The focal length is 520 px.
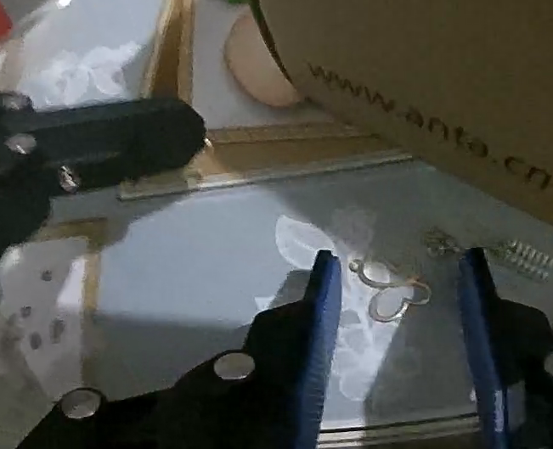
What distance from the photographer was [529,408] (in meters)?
0.068

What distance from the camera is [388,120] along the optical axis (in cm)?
13.6

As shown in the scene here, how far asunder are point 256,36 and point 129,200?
0.077 metres

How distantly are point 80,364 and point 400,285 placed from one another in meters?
0.099

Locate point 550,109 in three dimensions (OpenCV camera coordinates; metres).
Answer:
(0.050, -0.021, 0.086)

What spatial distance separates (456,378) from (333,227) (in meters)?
0.053

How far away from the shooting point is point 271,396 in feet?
0.262

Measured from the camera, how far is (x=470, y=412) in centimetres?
11.0

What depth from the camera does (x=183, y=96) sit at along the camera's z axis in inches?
7.35

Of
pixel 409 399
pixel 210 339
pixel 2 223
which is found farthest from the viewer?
pixel 210 339

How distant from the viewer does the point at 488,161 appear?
0.118 meters

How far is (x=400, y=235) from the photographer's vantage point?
5.34 inches

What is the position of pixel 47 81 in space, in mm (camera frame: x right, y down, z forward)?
(-108, -60, 220)

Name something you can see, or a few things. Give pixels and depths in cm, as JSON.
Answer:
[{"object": "earrings", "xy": [392, 292], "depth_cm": 12.9}]

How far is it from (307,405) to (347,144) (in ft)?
0.298

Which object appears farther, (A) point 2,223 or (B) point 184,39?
(B) point 184,39

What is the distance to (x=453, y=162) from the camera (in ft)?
0.427

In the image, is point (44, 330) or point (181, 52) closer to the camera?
point (44, 330)
